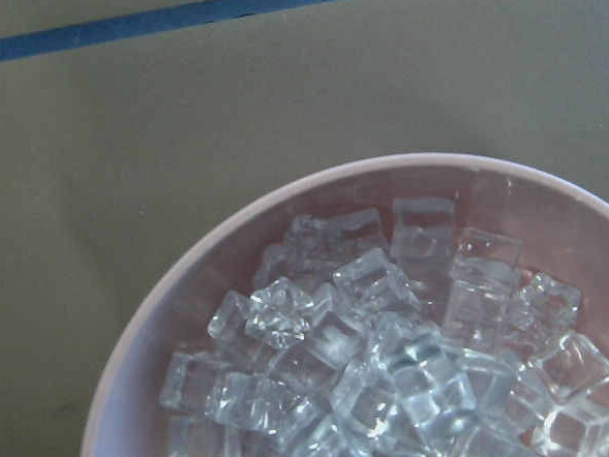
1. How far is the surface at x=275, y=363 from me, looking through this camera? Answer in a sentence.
The distance between the lens and the surface at x=275, y=363 is 18.3cm.
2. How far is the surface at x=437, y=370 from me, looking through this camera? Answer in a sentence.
The distance between the lens and the surface at x=437, y=370 is 15.2cm.
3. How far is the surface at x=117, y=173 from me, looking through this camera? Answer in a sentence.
The distance between the lens and the surface at x=117, y=173 is 22.6cm.
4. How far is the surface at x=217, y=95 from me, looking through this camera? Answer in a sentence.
The distance between the lens and the surface at x=217, y=95 is 22.4cm.
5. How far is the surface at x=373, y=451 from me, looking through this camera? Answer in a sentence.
The distance between the lens and the surface at x=373, y=451 is 17.3cm.
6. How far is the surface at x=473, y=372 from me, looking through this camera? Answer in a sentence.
The distance between the lens and the surface at x=473, y=372 is 18.2cm.
